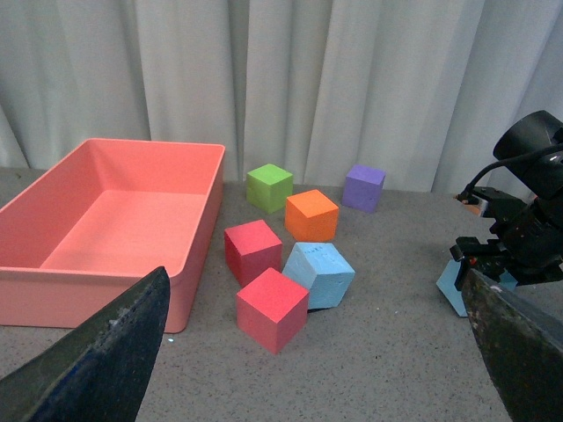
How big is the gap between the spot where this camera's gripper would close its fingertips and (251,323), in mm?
311

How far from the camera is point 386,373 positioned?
37.9cm

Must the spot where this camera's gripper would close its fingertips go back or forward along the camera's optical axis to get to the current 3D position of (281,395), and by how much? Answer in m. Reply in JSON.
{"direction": "forward", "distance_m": 0.250}

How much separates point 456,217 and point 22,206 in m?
0.696

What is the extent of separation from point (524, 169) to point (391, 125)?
0.340 metres

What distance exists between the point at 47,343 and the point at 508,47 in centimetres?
78.7

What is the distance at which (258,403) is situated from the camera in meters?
0.344

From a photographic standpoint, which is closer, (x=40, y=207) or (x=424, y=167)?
(x=40, y=207)

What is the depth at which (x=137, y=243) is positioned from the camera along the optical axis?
1.759 feet

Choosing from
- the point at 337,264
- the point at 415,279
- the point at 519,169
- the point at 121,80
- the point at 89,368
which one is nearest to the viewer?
the point at 89,368

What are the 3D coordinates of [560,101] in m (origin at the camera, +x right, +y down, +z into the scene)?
(0.509, -0.209, 0.633)

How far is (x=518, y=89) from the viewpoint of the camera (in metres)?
0.601

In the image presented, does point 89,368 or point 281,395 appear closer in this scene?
point 89,368

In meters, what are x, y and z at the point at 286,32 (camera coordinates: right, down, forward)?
(0.009, -0.298, 0.565)

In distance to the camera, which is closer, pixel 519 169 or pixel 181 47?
pixel 519 169

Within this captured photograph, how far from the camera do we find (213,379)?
36.3 centimetres

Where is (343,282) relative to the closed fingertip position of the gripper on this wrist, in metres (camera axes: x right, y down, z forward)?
(0.068, 0.060, 0.328)

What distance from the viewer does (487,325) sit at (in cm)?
8.8

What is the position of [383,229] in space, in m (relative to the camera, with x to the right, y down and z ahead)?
(0.179, 0.024, 0.610)

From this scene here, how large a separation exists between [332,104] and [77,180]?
449 millimetres

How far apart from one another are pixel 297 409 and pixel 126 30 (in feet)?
2.062

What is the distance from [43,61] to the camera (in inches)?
24.46

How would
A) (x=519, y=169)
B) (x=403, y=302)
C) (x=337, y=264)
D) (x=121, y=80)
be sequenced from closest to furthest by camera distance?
(x=519, y=169)
(x=337, y=264)
(x=403, y=302)
(x=121, y=80)

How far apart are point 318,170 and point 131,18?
0.423 metres

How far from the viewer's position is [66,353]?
0.216 feet

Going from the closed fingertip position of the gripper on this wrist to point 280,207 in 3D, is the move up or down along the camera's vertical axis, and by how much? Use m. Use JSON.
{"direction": "up", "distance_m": 0.038}

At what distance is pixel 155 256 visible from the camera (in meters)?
0.515
